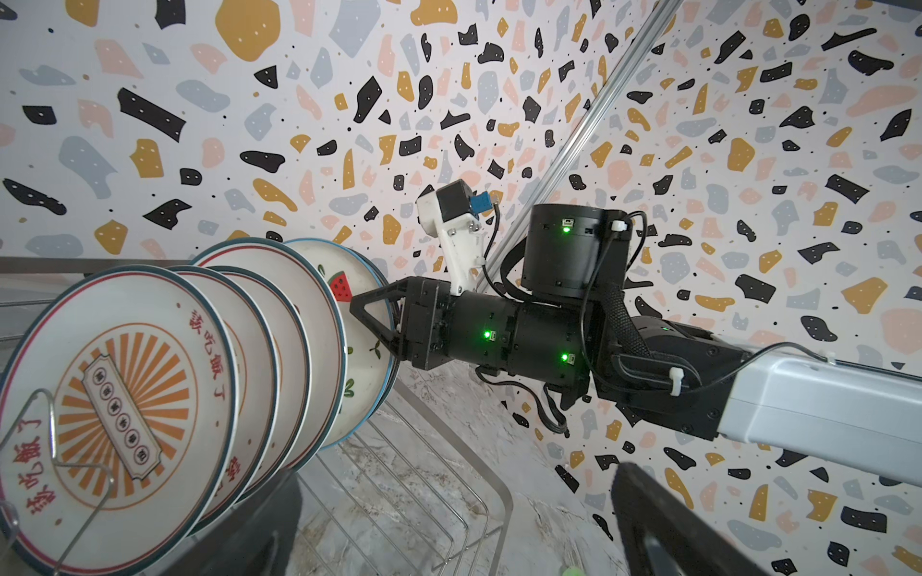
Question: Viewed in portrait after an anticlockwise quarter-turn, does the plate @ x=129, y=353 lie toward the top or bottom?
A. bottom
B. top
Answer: A.

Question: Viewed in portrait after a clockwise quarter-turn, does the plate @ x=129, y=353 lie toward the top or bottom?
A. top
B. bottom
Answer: A.

